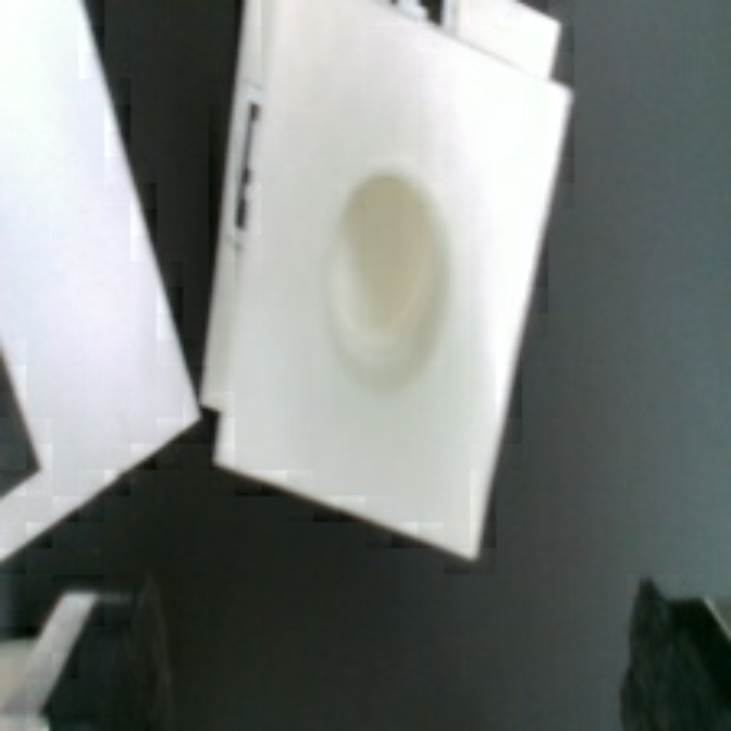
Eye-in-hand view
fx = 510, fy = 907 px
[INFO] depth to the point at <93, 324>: 0.17 m
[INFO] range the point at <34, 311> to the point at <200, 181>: 0.06 m
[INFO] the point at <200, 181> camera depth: 0.16 m
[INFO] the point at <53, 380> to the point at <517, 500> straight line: 0.16 m
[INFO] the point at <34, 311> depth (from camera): 0.16 m
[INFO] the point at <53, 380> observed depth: 0.17 m
